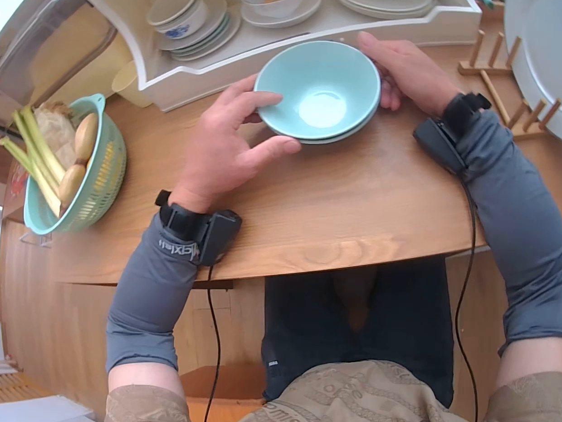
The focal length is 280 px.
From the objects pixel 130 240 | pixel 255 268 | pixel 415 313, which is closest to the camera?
pixel 255 268

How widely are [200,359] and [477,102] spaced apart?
1.364 m

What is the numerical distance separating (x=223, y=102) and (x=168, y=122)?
0.213m

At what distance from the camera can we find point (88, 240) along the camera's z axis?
0.448 meters

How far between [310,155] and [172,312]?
27.1cm

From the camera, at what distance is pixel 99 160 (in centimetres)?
33.8

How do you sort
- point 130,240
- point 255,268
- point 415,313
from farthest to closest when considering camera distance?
point 415,313 > point 130,240 > point 255,268

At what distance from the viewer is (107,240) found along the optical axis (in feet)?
1.404

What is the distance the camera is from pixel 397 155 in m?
0.317

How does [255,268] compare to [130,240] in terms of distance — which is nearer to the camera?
[255,268]

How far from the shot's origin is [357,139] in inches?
13.25

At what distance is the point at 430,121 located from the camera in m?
0.276

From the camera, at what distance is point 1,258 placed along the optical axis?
222.4 centimetres

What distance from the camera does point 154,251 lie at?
0.996ft

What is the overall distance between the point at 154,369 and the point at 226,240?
183 mm

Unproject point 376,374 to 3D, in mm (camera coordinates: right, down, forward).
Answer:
(159, 249, 364)

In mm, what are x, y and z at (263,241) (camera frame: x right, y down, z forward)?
(-21, 36, 338)

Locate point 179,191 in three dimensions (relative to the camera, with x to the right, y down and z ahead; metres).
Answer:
(-0.114, -0.023, 0.300)

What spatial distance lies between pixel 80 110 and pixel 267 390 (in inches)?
26.76

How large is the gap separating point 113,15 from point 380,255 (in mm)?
547

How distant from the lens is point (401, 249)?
0.296 meters

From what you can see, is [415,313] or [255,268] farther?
[415,313]
